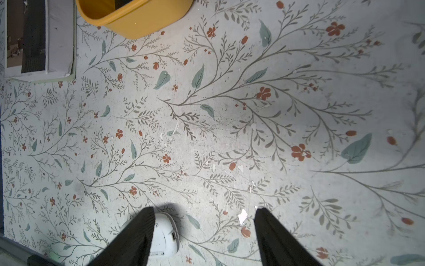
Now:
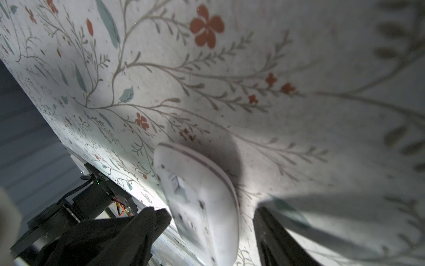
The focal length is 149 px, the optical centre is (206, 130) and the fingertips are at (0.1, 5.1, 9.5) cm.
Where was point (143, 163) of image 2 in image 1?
[122, 222]
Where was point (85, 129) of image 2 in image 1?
[71, 205]
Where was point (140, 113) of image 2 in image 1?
[133, 186]
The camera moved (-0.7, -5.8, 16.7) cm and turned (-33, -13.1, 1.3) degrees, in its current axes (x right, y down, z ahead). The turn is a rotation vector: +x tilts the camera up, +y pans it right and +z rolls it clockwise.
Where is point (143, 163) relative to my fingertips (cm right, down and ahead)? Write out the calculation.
Same point in image 1: (122, 222)
Lens distortion: small, but non-square pixels can throw off triangulation
Depth by eye ≈ 16.9 cm
Right of the camera ≈ -7.0 cm
Down from the camera ≈ 3.5 cm
Offset = (right, down, depth) − fingertips = (-7.0, 3.5, 16.9) − (0.1, 5.1, 9.5) = (-7.1, -1.6, 7.4) cm
Between the fingers? no
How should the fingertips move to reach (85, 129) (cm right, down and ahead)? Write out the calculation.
Same point in image 1: (71, 205)
Lens distortion: small
Without the rotation = (71, 205) rotated by (33, 13.1, -1.3) degrees = (133, 112)
Shift in x = 133 − 85 = 48 px
Pixels from centre = 133 − 206 = -73 px
Depth = (focal length × move right − pixels from centre × move ahead) / shift = (149 × (-0.7) − (-73) × 16.7) / 48 = (-104.3 − (-1219.1)) / 48 = 1114.8 / 48 = 23.2 cm
Right of the camera = (x − centre x) × depth / focal length = (85 − 206) × 23.2 / 149 = -18.8 cm
Down from the camera = (y − centre y) × depth / focal length = (129 − 130) × 23.2 / 149 = -0.2 cm
Offset = (right, down, depth) − fingertips = (-18.8, -0.2, 23.2) − (0.1, 5.1, 9.5) = (-18.9, -5.3, 13.7) cm
Between the fingers? no
